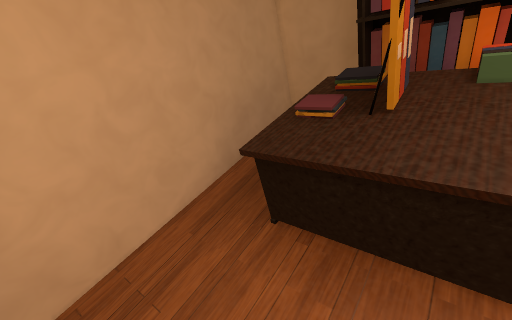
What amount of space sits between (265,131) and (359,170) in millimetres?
1004

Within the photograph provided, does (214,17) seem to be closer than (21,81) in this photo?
No

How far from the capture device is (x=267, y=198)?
93.44 inches

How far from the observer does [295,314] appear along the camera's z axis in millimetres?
1749

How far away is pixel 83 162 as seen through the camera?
217.1 centimetres

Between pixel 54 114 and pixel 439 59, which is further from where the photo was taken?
pixel 439 59

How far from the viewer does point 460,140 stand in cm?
150.3

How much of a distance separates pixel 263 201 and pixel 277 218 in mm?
423

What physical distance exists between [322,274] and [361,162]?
98.7 cm

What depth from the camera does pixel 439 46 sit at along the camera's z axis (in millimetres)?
2700

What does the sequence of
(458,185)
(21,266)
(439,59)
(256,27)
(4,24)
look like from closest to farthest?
1. (458,185)
2. (4,24)
3. (21,266)
4. (439,59)
5. (256,27)

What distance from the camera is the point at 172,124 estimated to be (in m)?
2.801

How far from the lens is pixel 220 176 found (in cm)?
352.7

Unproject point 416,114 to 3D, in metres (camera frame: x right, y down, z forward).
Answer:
(1.233, -0.350, 1.889)

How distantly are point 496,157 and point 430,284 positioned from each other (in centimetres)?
96.4

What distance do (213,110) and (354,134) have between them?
6.425 feet

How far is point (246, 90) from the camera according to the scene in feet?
12.088

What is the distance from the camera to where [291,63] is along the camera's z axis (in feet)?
14.098

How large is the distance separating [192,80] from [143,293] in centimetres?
227.0

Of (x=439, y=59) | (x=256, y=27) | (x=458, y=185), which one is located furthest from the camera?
(x=256, y=27)

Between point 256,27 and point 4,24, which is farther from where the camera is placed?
point 256,27

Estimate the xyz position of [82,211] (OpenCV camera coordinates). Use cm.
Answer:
(-156.9, 46.6, 222.3)

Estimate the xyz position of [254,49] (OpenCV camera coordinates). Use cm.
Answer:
(-2.3, -165.7, 368.6)
